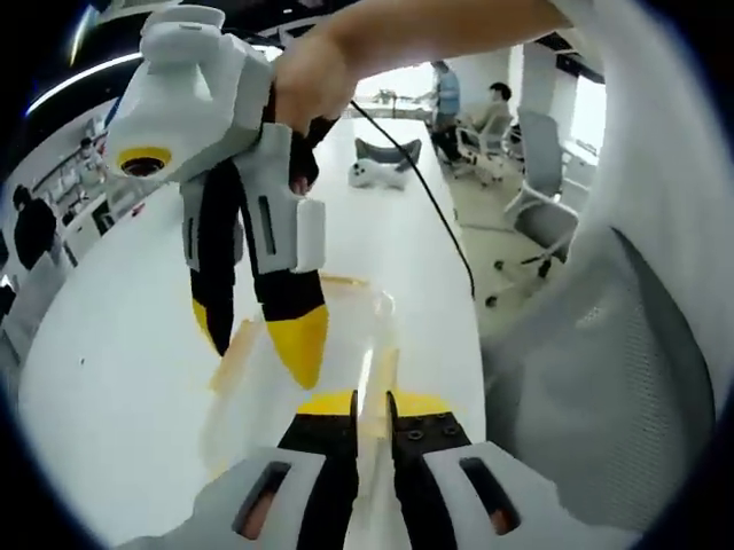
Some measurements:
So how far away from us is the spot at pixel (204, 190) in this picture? 4.2 inches
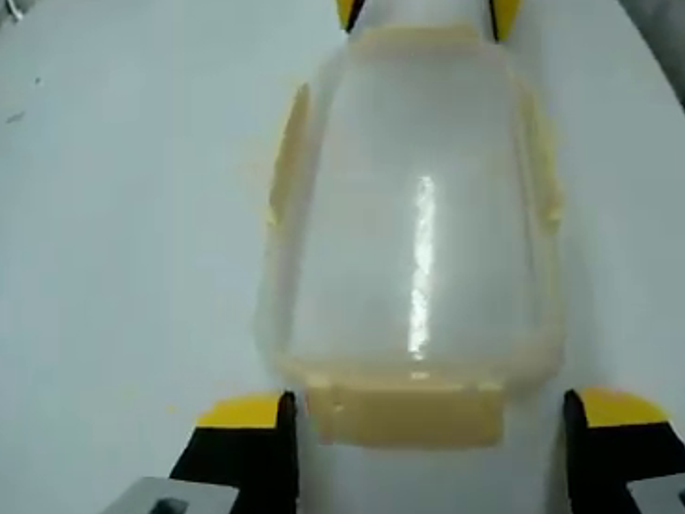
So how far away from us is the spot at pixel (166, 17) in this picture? 11.6 inches
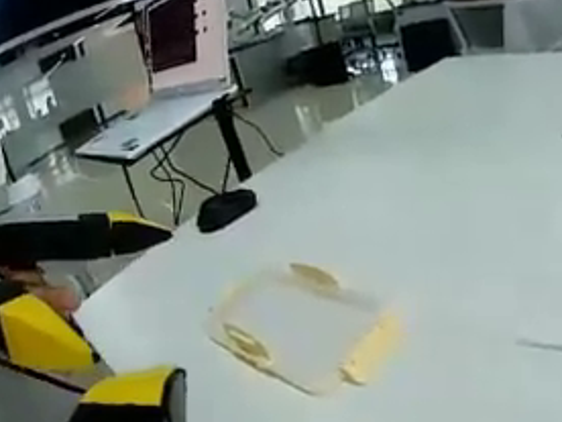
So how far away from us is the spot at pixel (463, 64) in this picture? 42.0 inches
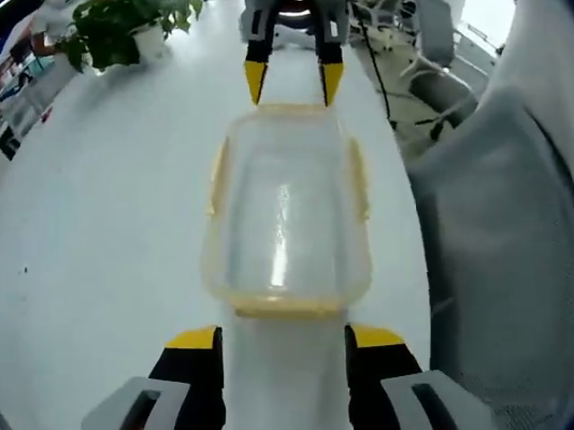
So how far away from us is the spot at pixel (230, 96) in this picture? 13.0 inches
